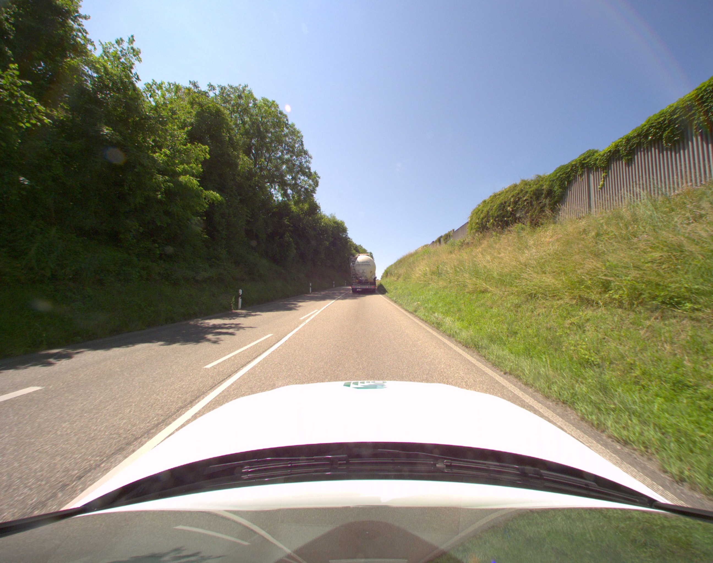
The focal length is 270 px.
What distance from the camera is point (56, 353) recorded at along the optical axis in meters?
5.52

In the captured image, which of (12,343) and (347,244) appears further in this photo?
(347,244)

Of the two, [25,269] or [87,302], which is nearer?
[25,269]

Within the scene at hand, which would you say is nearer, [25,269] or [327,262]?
[25,269]

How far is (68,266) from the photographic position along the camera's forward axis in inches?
326

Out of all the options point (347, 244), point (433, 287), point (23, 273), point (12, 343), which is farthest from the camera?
point (347, 244)

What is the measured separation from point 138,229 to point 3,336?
7351mm

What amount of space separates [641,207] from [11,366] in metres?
16.3

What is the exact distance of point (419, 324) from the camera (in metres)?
9.26

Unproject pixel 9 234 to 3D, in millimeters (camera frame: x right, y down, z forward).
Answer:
(-10012, -1268, 7592)

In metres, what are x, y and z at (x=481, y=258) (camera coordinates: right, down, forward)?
(5.69, -0.98, 12.65)

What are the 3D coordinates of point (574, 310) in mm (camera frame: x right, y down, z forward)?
(4910, 697, 6143)

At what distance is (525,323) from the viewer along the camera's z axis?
6.69 metres

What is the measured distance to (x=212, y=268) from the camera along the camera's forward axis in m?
16.1

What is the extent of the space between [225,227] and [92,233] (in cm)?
764

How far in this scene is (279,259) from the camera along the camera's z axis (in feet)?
92.5

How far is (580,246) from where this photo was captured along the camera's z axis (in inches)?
293

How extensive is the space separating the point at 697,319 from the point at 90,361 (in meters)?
10.4

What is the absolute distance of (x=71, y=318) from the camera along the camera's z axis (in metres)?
7.38

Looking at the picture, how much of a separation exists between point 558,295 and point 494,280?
3.59 meters

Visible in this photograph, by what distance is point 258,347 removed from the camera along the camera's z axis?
6175 mm

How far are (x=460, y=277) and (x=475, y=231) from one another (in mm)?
9848

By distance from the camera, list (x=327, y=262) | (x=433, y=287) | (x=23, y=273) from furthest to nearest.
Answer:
(x=327, y=262) → (x=433, y=287) → (x=23, y=273)
